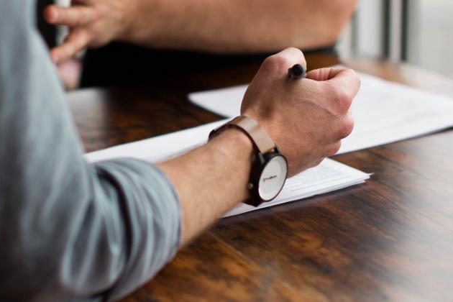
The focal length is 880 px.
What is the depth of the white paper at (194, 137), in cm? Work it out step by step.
Edges: (86, 155), (370, 174)
True size ≈ 35.0 cm
Size in pixels = √((370 - 86)² + (174 - 155)²) = 285 px
Depth = focal length × true size / size in pixels = 880 × 35.0 / 285 = 108.1 cm
